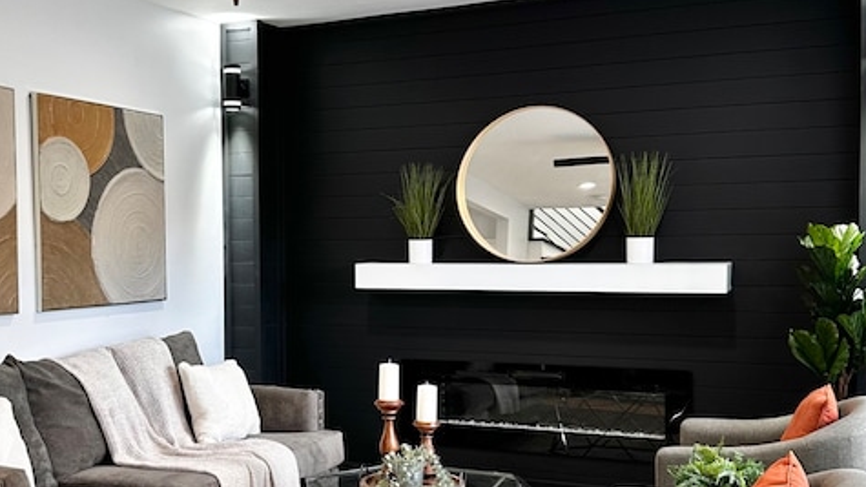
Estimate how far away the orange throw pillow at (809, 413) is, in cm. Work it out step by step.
Edge pixels: (780, 438), (838, 408)
Physical size ~ 23.3 cm
Size in the image = sqrt((838 - 780)**2 + (438 - 408)**2) = 65 px
Focal length ~ 1120 px
Depth = focal length * physical size / size in the image = 1120 * 23.3 / 65 = 401.5 cm
